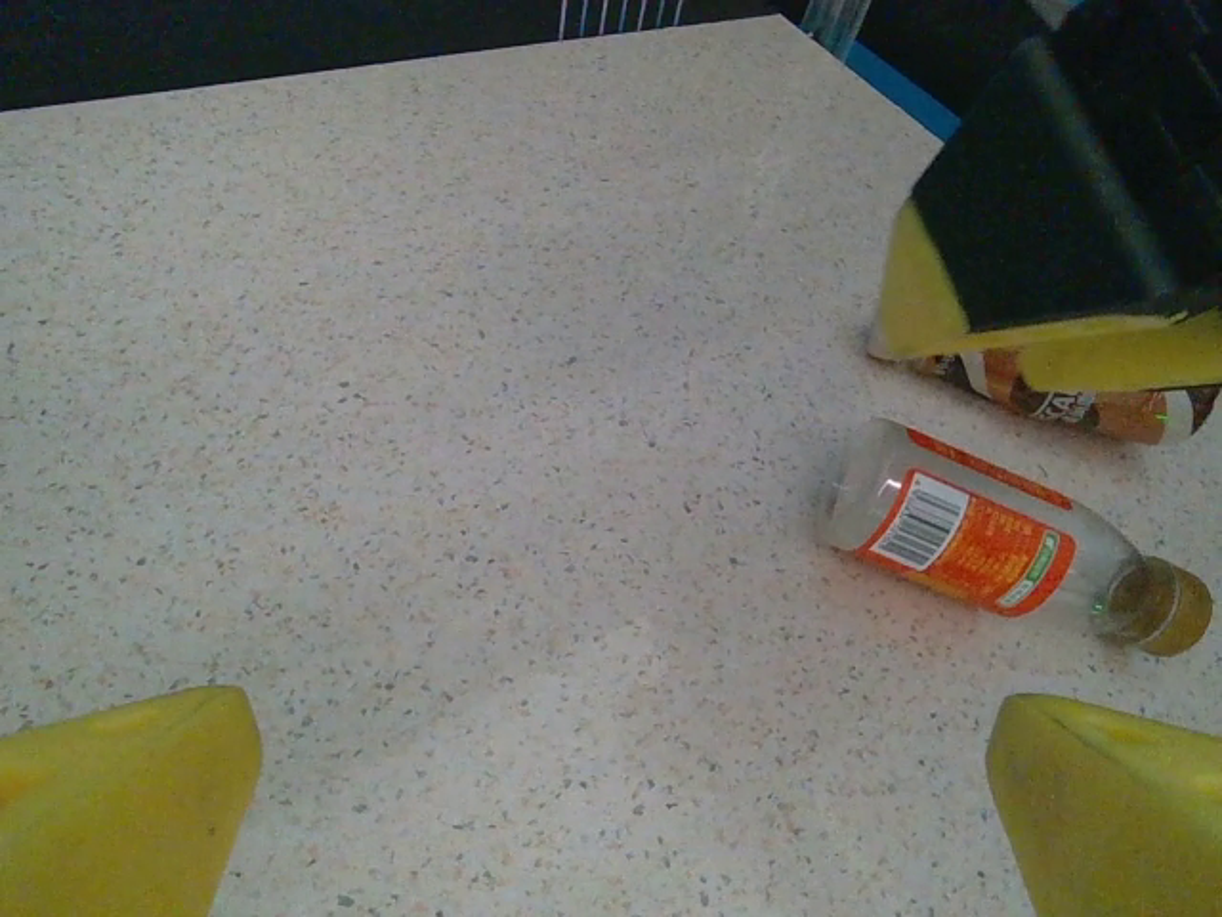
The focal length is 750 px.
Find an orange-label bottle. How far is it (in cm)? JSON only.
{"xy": [963, 543], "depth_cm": 29.0}
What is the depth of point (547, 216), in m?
0.435
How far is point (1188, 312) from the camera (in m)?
0.141
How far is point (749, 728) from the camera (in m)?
0.281
